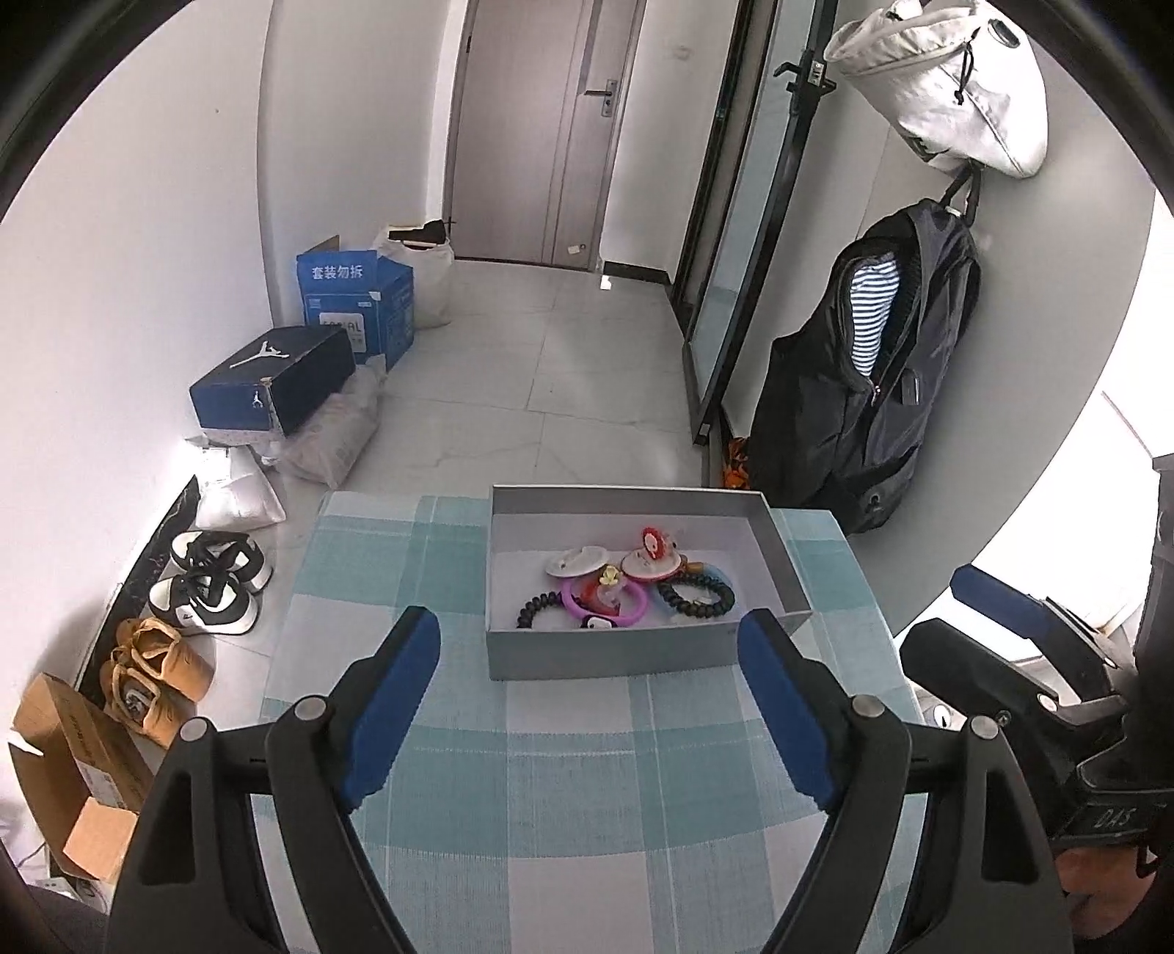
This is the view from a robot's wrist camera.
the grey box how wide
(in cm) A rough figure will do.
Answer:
about 11 cm
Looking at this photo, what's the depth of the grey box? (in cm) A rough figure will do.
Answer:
about 31 cm
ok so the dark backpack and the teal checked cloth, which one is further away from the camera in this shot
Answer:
the dark backpack
